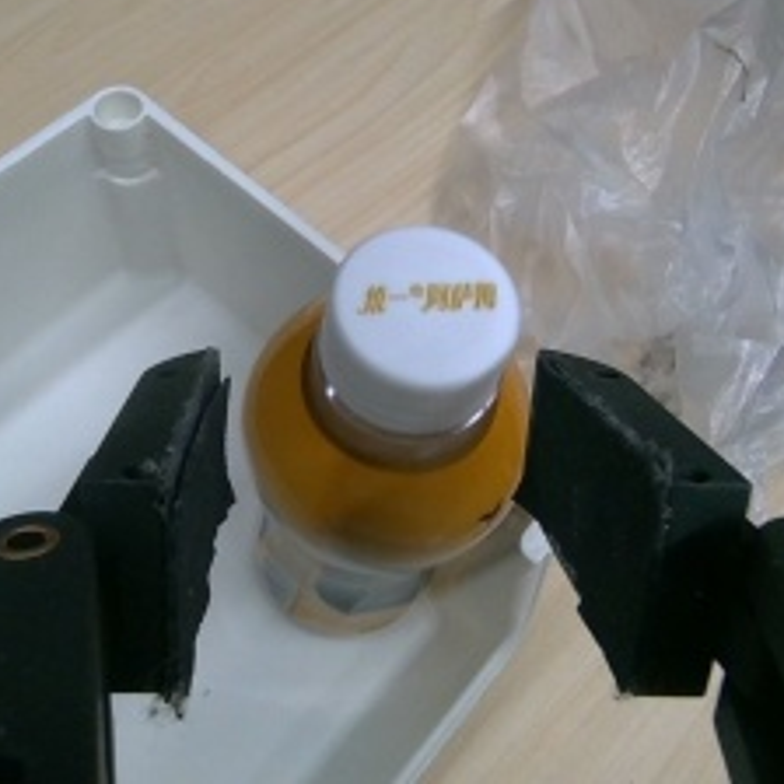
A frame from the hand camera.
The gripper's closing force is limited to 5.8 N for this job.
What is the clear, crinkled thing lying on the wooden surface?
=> It is a piece of clear plastic, like a bag or wrapper.
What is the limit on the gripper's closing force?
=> 5.8 N
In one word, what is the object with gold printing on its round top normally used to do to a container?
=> Seal
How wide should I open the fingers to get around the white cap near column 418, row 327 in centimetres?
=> Edge to edge, the white cap near column 418, row 327 spans 2.7 cm.
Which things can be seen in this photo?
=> Bottle, white bin, clear plastic, gripper jaws, wooden surface
